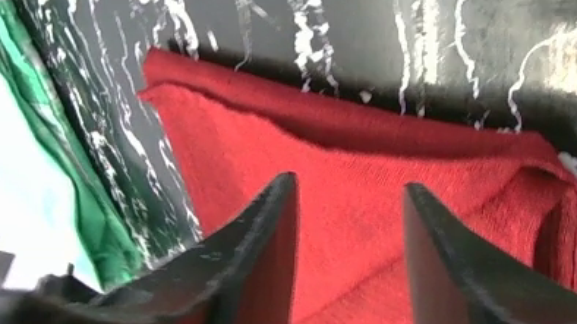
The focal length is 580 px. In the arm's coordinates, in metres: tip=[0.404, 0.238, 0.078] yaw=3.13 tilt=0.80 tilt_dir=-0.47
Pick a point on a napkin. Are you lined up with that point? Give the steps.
Napkin: pixel (317, 140)
Spot straight below the gripper: (481, 96)
Gap right in the image: about -0.066 m
Gap up in the image: about -0.040 m
Image right, in the arm's axes = (cos(yaw), sin(yaw)) = (cos(3.13), sin(3.13)) = (-1.000, 0.012)
Image up, in the arm's axes = (-sin(yaw), cos(yaw)) = (-0.012, -1.000)
Move = gap right * image right + gap up * image up = -0.066 * (-1.000, 0.012) + (-0.040) * (-0.012, -1.000) = (0.066, 0.039) m
Target = tip + move = (0.404, 0.238) + (0.066, 0.039) = (0.470, 0.277) m
Length of the move = sqrt(0.066^2 + 0.039^2) = 0.077 m
Lined up (within 0.02 m)? 0.077 >= 0.02, so no
